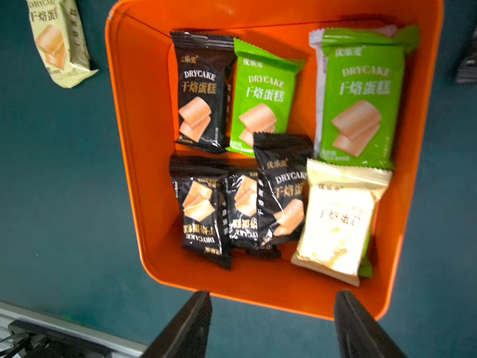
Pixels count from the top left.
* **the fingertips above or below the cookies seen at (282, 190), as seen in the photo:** below
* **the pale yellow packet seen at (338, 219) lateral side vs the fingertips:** right
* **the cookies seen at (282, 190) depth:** 15.6 cm
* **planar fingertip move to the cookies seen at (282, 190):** 0.8 cm right / 1.6 cm up
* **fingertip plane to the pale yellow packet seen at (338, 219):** 6.8 cm
